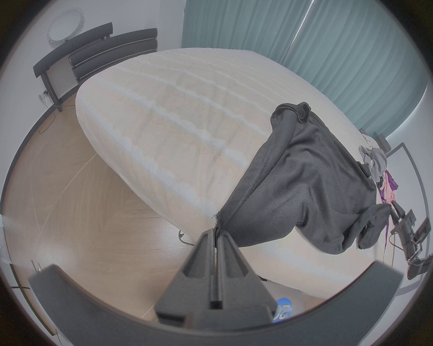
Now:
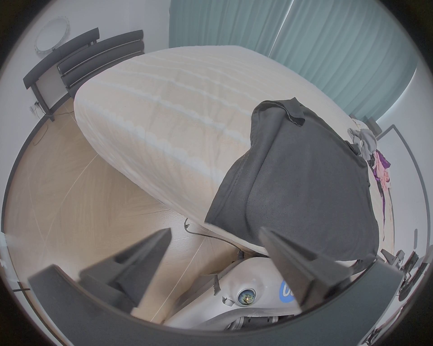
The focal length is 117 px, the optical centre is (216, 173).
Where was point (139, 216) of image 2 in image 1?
[134, 220]
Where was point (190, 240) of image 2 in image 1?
[183, 250]
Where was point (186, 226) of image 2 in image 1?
[180, 235]
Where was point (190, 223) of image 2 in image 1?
[184, 233]
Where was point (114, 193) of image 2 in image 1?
[111, 193]
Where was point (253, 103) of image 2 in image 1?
[262, 115]
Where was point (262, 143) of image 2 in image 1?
[268, 170]
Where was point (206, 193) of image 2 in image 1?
[193, 225]
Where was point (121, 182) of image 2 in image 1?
[119, 183]
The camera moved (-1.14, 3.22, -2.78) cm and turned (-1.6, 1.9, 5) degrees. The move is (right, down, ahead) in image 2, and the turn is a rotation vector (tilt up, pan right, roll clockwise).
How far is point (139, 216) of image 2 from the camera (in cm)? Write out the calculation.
Same point in image 1: (134, 220)
Lens distortion: too large to triangulate
Estimated depth ~ 45.2 cm
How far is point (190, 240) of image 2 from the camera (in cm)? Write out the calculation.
Same point in image 1: (183, 250)
Lens distortion: too large to triangulate
Estimated depth ~ 46.1 cm
